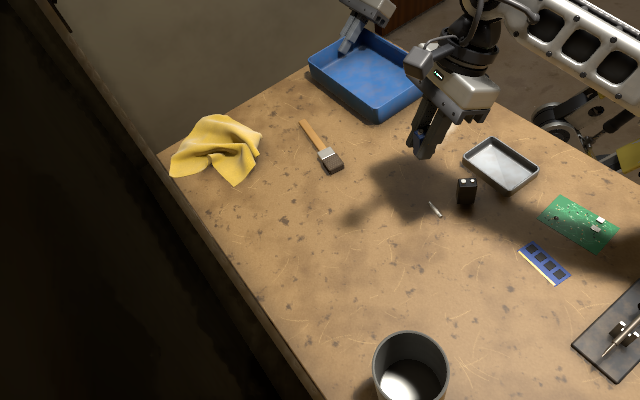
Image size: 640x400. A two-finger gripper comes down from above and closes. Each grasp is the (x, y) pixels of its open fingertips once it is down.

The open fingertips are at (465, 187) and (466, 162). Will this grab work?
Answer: No

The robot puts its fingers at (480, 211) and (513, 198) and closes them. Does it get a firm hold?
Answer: No

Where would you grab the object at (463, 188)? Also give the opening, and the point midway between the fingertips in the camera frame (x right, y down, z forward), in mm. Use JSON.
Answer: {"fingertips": [[450, 188], [481, 200]], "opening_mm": 50, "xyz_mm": [223, -9, 668]}

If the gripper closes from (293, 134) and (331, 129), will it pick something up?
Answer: No

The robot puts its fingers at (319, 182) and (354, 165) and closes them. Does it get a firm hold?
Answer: No

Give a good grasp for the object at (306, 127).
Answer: [[304, 158], [337, 143]]

